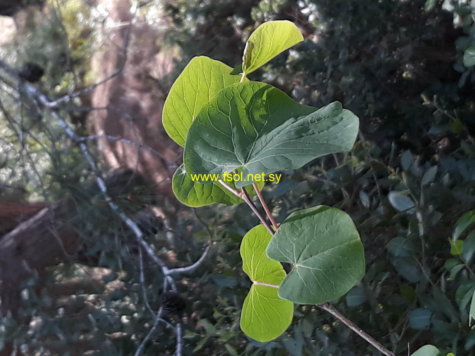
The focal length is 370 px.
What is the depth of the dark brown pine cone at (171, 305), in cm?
68.5
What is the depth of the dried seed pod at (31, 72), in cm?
97.9
